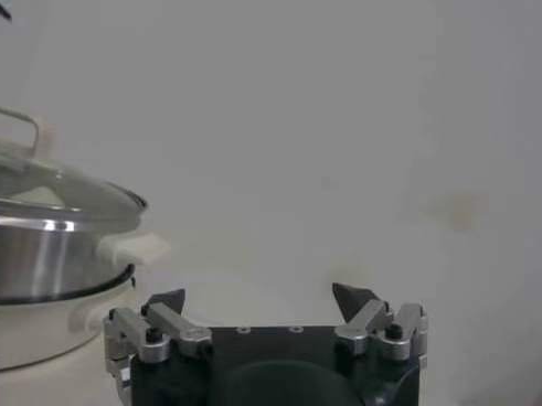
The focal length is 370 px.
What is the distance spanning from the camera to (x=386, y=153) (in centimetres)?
62.3

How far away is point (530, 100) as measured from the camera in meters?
0.606

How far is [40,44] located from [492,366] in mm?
1000

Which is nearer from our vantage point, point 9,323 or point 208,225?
point 9,323

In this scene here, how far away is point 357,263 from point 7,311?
51.8cm

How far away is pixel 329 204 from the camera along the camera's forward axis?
636mm

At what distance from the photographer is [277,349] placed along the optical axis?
15.0 cm

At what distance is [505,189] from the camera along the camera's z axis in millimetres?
617

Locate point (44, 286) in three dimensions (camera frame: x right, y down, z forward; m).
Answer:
(-0.172, 0.063, 0.264)

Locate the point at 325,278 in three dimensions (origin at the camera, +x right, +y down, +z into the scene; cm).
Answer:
(9.3, 13.2, 64.7)

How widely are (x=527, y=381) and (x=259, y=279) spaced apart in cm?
48.0

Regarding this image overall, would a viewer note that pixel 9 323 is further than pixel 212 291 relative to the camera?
No

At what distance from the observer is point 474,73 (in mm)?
607

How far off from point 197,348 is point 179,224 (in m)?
0.532

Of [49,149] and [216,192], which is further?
[216,192]

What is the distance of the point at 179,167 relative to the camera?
66.2 cm

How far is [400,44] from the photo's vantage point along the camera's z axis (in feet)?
2.001

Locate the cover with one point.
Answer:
(10, 188)
